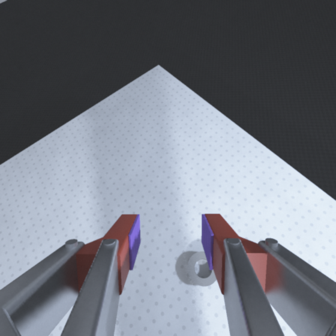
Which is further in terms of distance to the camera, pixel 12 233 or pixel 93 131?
pixel 93 131

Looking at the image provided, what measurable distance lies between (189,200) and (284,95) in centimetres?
139.4

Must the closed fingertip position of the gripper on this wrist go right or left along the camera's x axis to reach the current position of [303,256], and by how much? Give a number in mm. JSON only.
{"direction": "right", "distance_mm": 243}

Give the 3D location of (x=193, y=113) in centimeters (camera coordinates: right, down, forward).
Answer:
(7.0, -15.1, 55.9)

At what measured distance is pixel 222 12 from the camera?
2.035m

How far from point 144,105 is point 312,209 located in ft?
1.589

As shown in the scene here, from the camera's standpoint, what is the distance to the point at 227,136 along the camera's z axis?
1.665ft

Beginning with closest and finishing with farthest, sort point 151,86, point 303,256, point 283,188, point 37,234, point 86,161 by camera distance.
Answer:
point 303,256 → point 283,188 → point 37,234 → point 86,161 → point 151,86

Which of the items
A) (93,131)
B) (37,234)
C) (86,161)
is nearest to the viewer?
(37,234)

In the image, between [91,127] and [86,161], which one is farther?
[91,127]

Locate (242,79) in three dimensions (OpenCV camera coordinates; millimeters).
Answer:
(575, -682, 1573)

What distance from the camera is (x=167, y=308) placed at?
363mm

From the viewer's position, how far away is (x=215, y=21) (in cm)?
198.3

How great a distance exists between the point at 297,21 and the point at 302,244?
2.198m

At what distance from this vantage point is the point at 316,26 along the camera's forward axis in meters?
1.721

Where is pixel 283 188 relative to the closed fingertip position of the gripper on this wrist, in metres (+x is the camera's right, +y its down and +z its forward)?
(0.243, 0.008, 0.307)

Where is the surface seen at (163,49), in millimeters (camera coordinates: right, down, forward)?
(-37, -1112, 1903)

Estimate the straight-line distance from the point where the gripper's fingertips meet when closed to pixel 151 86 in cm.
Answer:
59.4

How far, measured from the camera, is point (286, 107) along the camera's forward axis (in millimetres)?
1395

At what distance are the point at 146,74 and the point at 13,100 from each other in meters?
1.882

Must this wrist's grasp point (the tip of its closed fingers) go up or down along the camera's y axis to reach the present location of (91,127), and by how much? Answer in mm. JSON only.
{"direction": "up", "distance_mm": 152}

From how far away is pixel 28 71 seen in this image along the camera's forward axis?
2090 millimetres

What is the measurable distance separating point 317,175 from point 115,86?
162.6 centimetres

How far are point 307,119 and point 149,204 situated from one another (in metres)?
1.350

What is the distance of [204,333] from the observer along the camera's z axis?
339mm

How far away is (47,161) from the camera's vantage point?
56.1 cm

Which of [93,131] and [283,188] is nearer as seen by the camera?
[283,188]
